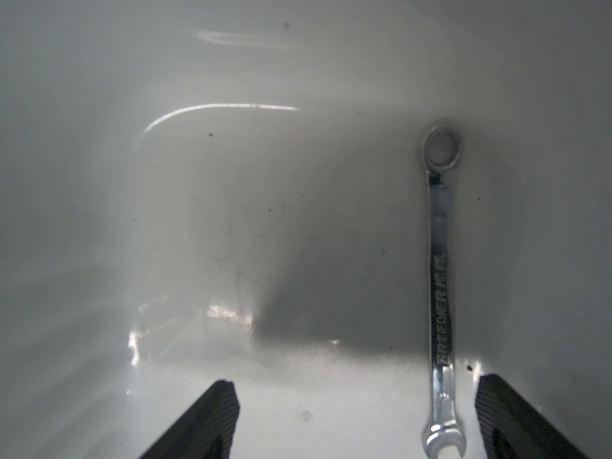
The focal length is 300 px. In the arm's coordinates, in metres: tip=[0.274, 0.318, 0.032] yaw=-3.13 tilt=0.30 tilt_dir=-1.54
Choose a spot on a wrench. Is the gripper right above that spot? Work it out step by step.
Wrench: at (443, 431)
Where the gripper would land: (349, 350)
Offset right in the picture ≈ 0.039 m
Offset up in the picture ≈ -0.034 m
Picture right, in the arm's axes = (cos(yaw), sin(yaw)) = (cos(-3.13), sin(-3.13)) = (-1.000, -0.012)
Picture up, in the arm's axes = (-sin(yaw), cos(yaw)) = (0.012, -1.000)
Move = offset right × picture right + offset up × picture up = 0.039 × (-1.000, -0.012) + (-0.034) × (0.012, -1.000) = (-0.039, 0.034) m
Goal = tip + move = (0.274, 0.318) + (-0.039, 0.034) = (0.235, 0.352) m
Length of the move = √((-0.039)² + 0.034²) = 0.052 m
Lined up (within 0.02 m)? 0.052 ≥ 0.02, so no
